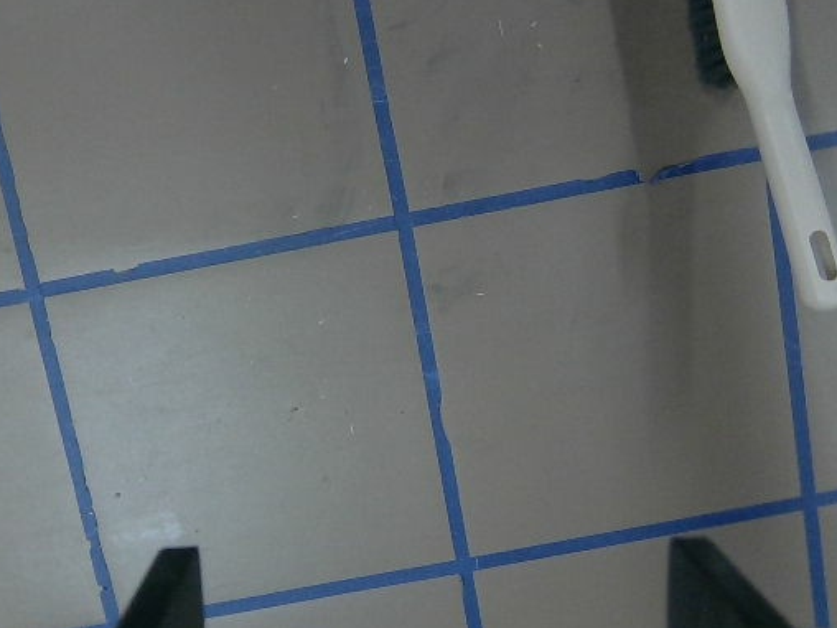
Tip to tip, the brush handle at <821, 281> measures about 12 cm.
